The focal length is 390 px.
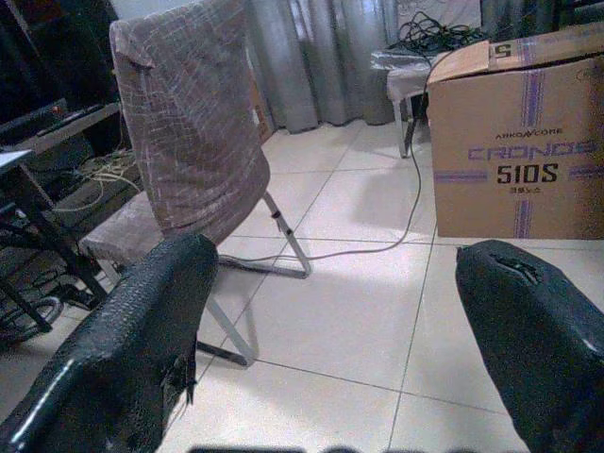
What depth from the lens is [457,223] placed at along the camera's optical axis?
1.188 m

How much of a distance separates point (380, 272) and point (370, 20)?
116.9cm

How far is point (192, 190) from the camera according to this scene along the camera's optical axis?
2.527ft

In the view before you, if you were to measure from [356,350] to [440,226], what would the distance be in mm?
493

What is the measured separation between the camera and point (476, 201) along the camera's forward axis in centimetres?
111.1

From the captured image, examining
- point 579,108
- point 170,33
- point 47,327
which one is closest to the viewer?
point 170,33

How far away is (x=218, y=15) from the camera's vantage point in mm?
715

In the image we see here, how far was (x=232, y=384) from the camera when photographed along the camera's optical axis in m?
1.004

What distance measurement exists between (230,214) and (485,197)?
0.720 metres

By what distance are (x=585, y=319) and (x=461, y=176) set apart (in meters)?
1.095

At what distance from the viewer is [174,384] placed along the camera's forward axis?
0.075m

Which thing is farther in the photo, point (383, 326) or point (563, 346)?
point (383, 326)

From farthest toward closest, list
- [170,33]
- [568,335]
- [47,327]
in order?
[47,327] > [170,33] > [568,335]

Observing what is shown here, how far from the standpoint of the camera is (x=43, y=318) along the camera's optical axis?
1.403 m

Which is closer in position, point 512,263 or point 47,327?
point 512,263

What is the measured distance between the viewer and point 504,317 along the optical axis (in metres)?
0.079

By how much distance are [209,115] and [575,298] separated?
73.6 centimetres

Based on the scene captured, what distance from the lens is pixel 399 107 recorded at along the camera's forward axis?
1.520m

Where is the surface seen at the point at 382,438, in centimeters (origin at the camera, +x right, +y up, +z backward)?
(16.7, -45.3, -81.0)

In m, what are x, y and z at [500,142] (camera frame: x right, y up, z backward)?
(0.501, 0.212, -0.971)

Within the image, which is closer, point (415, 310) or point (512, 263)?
point (512, 263)

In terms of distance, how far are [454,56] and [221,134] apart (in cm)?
72.1

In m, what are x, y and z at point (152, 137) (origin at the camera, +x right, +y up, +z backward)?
(-0.262, 0.152, -0.661)
